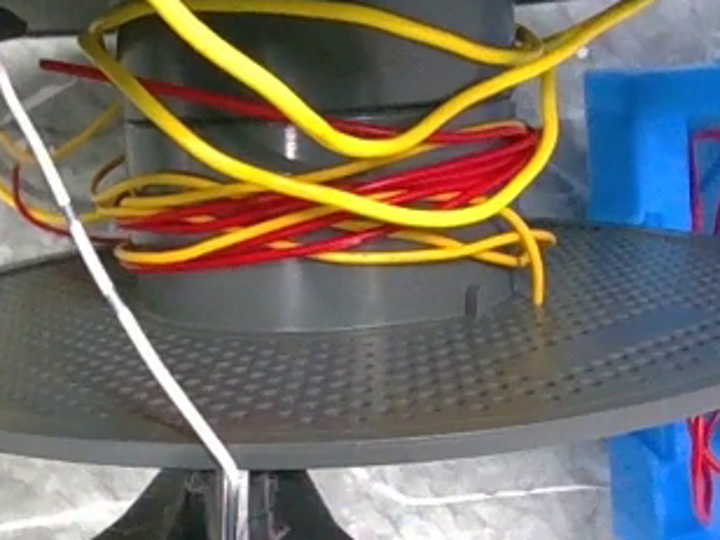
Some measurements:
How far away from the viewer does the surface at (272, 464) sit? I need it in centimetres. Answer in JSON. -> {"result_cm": 13.2}
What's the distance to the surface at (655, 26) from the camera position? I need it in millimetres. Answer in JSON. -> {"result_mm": 337}
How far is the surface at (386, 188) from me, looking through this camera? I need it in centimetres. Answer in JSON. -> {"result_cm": 17.4}
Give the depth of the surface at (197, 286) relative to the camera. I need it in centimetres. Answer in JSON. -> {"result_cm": 18.5}
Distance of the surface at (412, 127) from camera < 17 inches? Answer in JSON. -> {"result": true}
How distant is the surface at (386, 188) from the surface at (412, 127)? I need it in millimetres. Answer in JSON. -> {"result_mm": 11}
